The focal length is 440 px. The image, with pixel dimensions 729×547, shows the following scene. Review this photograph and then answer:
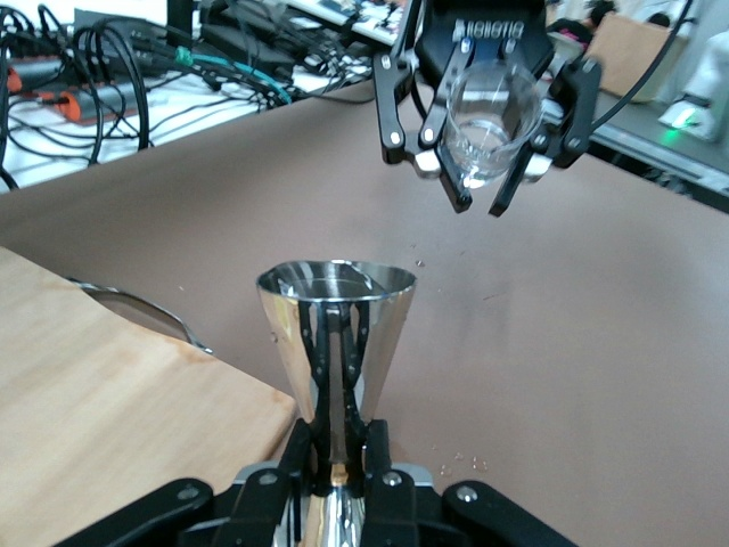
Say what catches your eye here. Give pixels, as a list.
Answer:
- glass cup [489,119]

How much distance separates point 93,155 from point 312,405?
42.9 cm

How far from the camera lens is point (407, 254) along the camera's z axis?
46.1cm

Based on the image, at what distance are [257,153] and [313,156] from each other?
0.076 m

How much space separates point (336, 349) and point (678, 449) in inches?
14.55

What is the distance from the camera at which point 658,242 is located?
0.731 meters

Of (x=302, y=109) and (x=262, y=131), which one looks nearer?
(x=262, y=131)

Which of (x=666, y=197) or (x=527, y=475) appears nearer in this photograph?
(x=527, y=475)

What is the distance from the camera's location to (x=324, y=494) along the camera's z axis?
5.13 inches

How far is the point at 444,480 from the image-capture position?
0.268 meters

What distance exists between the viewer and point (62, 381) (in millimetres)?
228

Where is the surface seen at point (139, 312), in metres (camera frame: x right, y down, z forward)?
(-0.153, 0.023, 0.294)

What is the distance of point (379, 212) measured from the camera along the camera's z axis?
1.700ft

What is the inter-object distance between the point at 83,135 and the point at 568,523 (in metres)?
0.560

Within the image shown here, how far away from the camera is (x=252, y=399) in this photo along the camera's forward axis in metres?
0.252

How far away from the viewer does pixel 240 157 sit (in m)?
0.525

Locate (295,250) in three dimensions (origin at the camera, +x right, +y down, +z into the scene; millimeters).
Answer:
(-68, -26, 411)

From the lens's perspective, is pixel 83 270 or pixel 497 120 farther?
pixel 83 270
